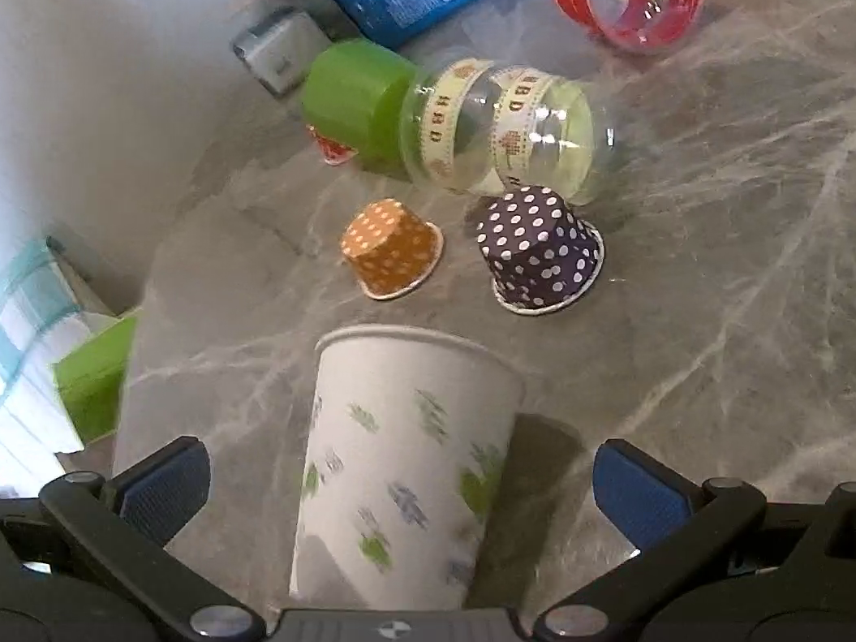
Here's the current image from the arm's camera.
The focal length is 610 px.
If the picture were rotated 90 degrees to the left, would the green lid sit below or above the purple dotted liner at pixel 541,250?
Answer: Below.
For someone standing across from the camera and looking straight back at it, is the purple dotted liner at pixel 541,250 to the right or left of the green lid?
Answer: Left.
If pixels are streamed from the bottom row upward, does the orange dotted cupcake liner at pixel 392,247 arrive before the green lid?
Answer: Yes.
